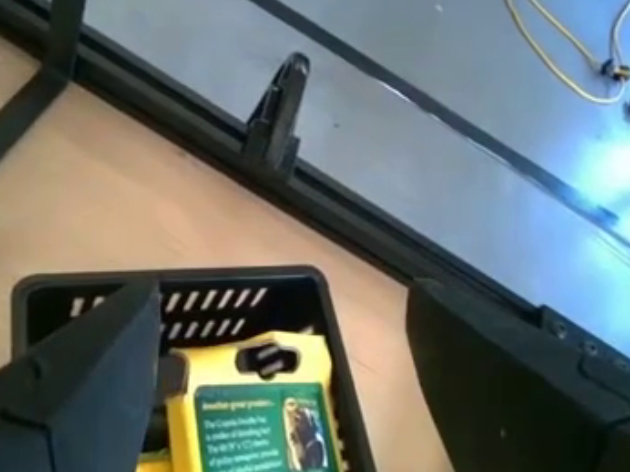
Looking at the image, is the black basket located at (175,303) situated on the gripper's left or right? Left.
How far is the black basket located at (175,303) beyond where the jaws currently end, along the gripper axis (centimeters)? 9.3 cm.
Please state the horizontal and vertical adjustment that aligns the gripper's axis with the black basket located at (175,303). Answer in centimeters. Left: 3.3 cm, down: 5.3 cm.
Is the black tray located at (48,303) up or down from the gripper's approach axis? Down.
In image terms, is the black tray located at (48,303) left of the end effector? Yes.
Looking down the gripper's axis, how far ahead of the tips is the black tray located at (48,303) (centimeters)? 7.0 cm.
